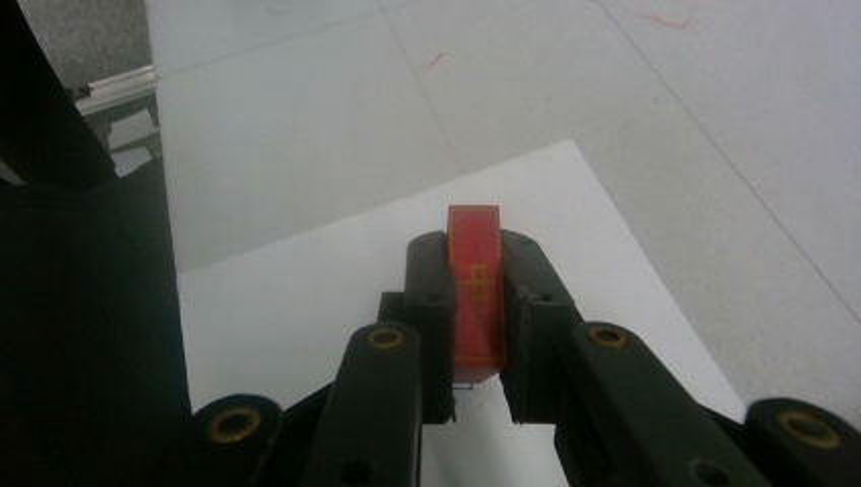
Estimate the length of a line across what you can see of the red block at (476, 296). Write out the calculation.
Actual size ≈ 3.7 cm
Edges: (473, 205), (480, 379)
Apparent size = √((480 − 473)² + (379 − 205)²) = 174 px
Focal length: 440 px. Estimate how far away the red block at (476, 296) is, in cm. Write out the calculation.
Distance = focal length × actual size ÷ apparent size = 440 × 3.7 ÷ 174 = 9.4 cm
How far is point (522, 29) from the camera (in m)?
0.194
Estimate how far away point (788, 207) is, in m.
0.150
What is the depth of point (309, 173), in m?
0.167
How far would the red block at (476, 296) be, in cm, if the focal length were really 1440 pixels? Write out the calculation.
Distance = focal length × actual size ÷ apparent size = 1440 × 3.7 ÷ 174 = 30.6 cm
